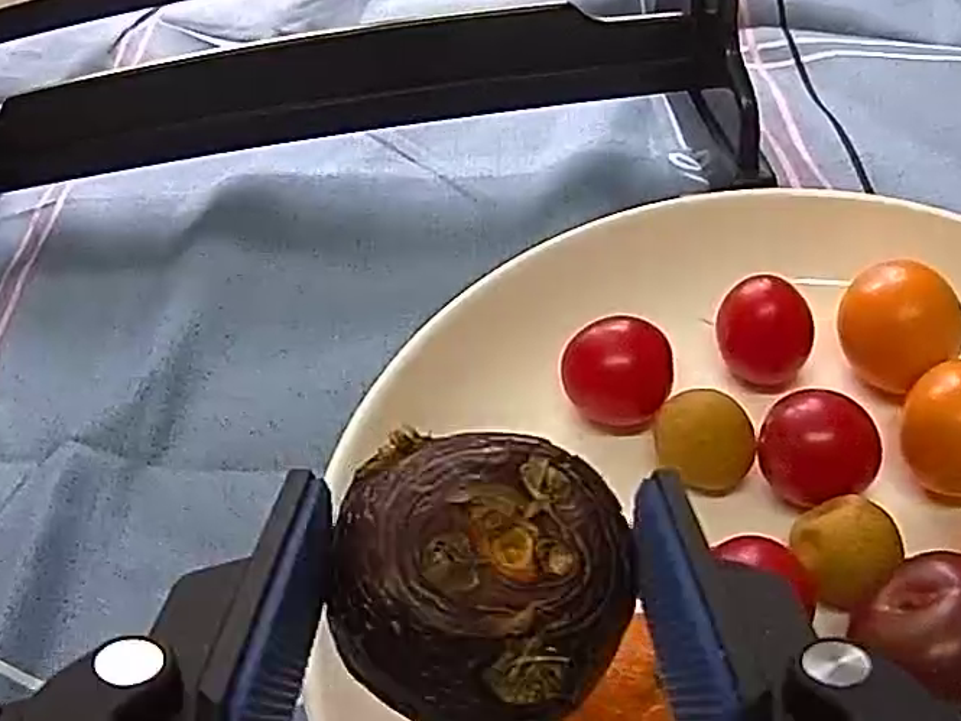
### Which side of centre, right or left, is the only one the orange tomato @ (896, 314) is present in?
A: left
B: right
B

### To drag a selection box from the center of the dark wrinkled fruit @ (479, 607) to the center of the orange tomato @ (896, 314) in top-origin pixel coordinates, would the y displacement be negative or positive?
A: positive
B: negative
B

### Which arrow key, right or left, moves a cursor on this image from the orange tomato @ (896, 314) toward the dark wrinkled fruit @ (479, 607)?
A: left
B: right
A

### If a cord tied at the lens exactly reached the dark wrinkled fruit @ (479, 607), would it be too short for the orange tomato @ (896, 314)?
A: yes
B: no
A

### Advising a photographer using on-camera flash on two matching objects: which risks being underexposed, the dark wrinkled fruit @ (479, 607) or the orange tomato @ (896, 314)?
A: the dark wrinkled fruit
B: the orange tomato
B

